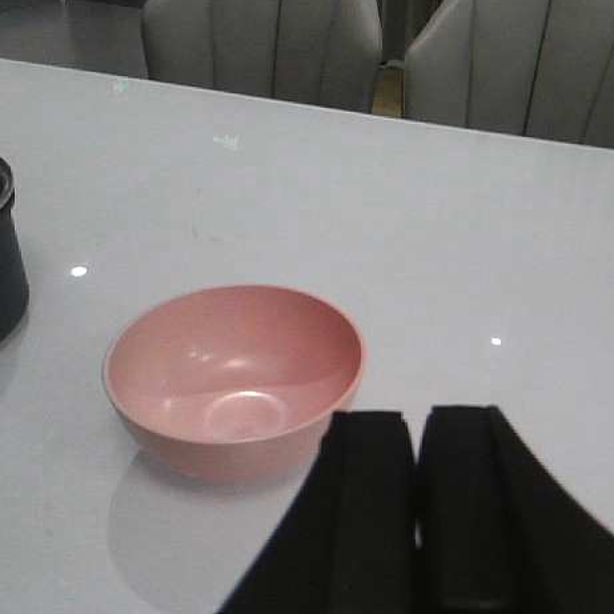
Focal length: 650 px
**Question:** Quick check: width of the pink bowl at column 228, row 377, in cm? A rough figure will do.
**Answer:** 13 centimetres

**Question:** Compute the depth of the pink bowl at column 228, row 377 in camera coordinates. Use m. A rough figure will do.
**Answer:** 0.40 metres

